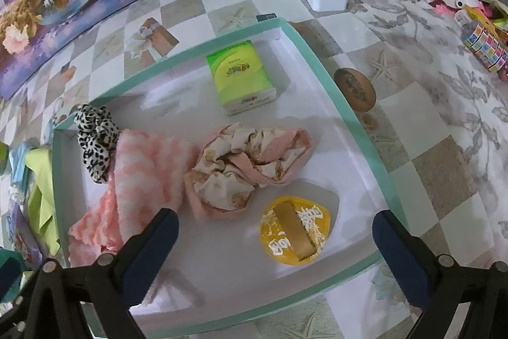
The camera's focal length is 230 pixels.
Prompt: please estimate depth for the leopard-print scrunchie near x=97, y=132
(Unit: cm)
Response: roughly 16.1cm

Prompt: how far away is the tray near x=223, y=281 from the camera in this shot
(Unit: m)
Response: roughly 0.160m

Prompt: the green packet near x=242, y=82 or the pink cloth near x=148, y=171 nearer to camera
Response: the pink cloth

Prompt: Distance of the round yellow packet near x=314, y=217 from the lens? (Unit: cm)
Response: roughly 16.1cm

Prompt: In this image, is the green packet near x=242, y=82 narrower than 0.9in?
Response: no

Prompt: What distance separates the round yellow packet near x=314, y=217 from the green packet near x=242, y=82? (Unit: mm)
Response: roughly 124mm

